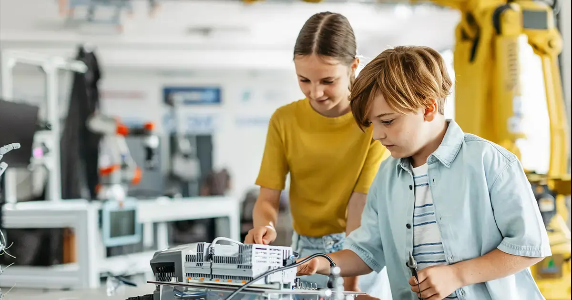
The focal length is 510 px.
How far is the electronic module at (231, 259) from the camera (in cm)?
89.0
